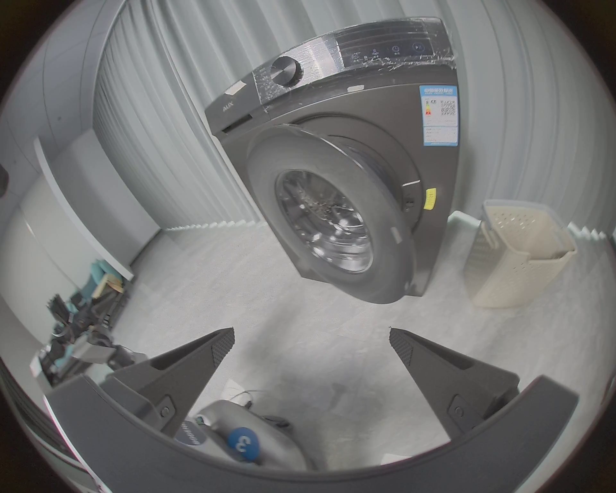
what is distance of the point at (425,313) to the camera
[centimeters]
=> It's roughly 55.3 cm from the lens.
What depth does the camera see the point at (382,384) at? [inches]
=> I'd say 17.5 in.
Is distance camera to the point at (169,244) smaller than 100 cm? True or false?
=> False.
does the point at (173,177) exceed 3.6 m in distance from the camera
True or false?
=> False.
